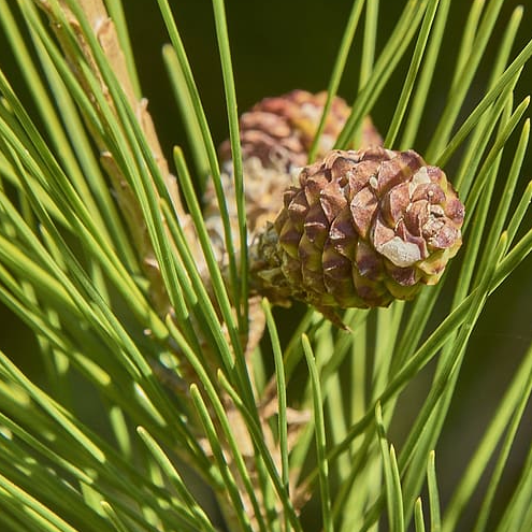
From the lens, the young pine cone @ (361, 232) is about 16 centimeters away.
